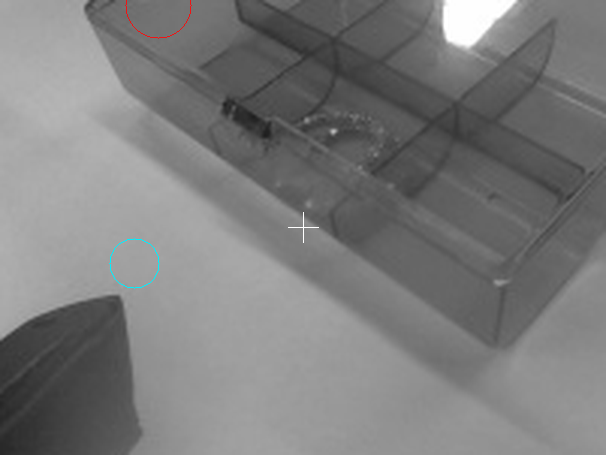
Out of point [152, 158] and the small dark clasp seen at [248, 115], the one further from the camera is point [152, 158].
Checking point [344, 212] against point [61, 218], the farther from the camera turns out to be point [61, 218].
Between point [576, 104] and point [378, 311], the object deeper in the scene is point [576, 104].
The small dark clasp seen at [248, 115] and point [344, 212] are 41mm apart.
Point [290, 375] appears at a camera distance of 195mm.
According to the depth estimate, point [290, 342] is 202mm from the camera.
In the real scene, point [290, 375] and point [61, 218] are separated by 111mm, point to point.
